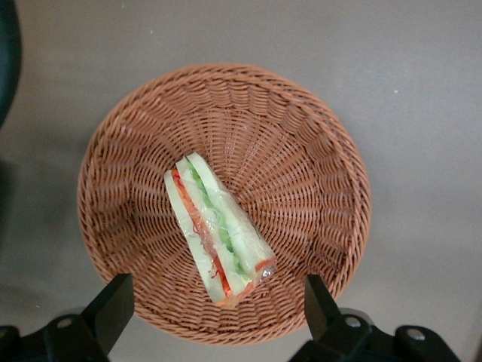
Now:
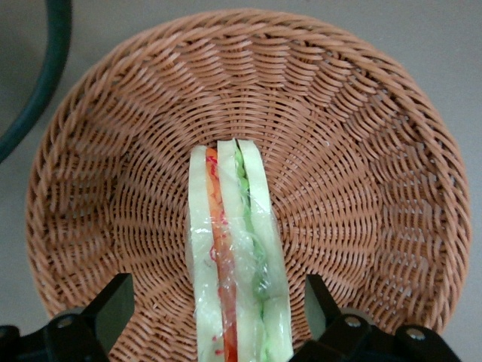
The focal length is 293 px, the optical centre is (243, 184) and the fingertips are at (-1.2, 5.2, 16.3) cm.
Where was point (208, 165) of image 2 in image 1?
[175, 181]
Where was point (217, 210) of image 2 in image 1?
[189, 204]
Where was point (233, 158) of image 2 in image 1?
[188, 169]
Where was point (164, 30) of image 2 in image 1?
[128, 100]
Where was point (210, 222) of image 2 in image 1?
[188, 213]
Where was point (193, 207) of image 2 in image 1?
[176, 209]
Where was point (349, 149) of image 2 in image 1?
[288, 140]
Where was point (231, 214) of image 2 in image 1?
[196, 202]
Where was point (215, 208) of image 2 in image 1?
[188, 204]
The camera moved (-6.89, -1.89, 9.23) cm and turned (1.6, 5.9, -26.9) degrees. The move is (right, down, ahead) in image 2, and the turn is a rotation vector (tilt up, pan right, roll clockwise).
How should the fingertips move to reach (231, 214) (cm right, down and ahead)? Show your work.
Same point in image 1: (196, 202)
Lens distortion: small
Corrected for the turn = (196, 202) rotated by (-1.6, -5.9, 26.9) degrees = (160, 180)
Shift in x = 160 - 231 = -71 px
Pixels from centre = 160 - 243 = -83 px
Depth = (focal length * move right - pixels from centre * move ahead) / shift = (293 * (-6.89) - (-83) * 9.23) / (-71) = (-2018.77 - (-766.09)) / (-71) = -1252.68 / (-71) = 17.6 cm
Right of the camera = (x - centre x) * depth / focal length = (231 - 243) * 17.6 / 293 = -0.7 cm
Down from the camera = (y - centre y) * depth / focal length = (214 - 184) * 17.6 / 293 = 1.8 cm
Offset = (right, down, depth) - fingertips = (-0.7, 1.8, 17.6) - (-1.2, 5.2, 16.3) = (0.5, -3.4, 1.3) cm
Between the fingers? no
